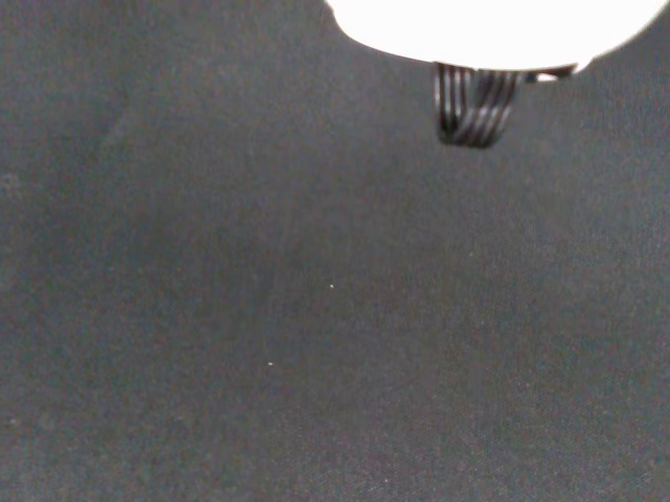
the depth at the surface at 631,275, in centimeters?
18.9 cm.
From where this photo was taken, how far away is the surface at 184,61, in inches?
7.7 in.
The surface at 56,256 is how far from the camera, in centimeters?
18.1 cm.
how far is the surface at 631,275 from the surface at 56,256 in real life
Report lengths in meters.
0.165 m.
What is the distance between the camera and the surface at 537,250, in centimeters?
18.9 cm.
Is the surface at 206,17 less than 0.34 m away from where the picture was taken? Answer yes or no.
Yes.
